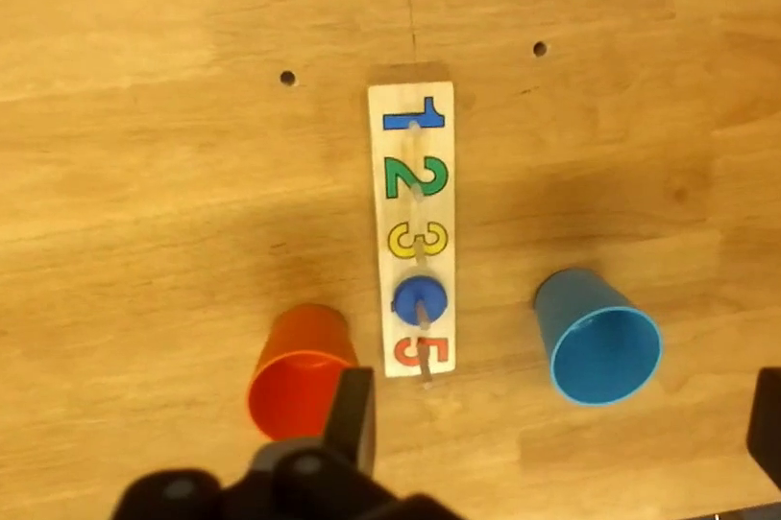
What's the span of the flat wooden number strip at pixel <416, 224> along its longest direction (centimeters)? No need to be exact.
About 21 centimeters.
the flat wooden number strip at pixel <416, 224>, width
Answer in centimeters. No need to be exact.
It measures about 6 centimeters.
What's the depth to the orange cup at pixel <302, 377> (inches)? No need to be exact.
The camera is 21 inches from the orange cup at pixel <302, 377>.
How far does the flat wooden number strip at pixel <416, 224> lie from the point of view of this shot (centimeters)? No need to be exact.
Close to 49 centimeters.
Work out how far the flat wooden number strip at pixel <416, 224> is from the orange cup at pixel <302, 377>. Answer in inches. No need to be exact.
Roughly 6 inches in a straight line.
